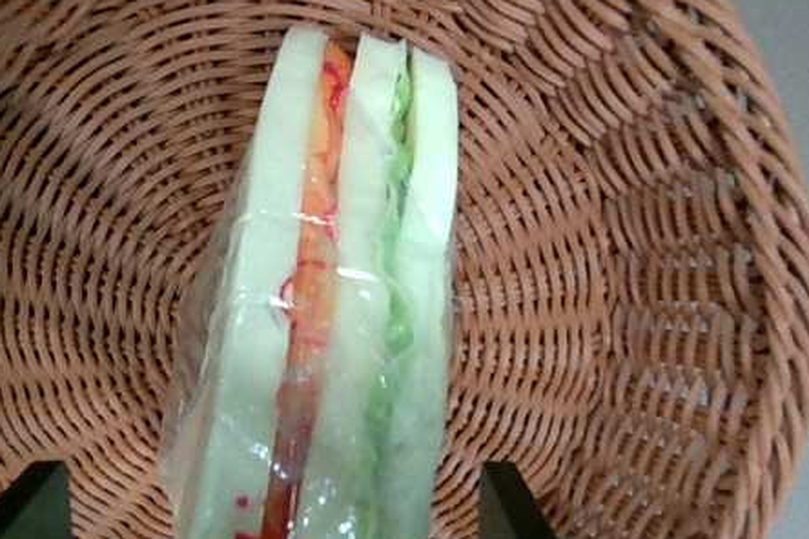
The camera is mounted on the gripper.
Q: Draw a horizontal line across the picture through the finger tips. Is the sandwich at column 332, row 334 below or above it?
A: Above
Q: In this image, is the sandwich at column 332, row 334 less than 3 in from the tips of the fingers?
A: Yep
